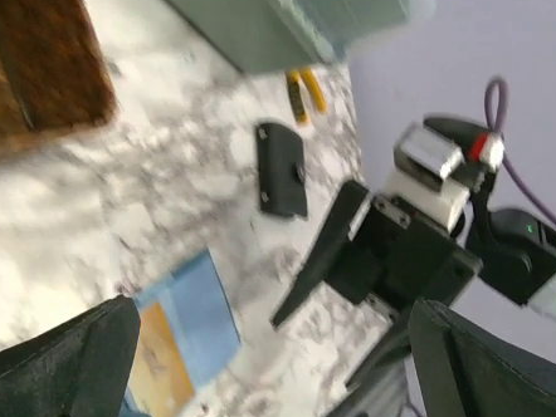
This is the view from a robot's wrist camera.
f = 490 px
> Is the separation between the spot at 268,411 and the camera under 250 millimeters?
No
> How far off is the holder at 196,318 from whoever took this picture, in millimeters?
427
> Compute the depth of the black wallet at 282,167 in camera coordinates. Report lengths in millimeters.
566
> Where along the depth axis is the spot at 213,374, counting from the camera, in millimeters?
434
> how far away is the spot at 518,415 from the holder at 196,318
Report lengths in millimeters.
374
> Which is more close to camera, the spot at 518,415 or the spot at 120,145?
spot at 518,415
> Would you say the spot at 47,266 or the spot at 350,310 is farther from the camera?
spot at 350,310
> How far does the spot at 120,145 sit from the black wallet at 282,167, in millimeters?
219
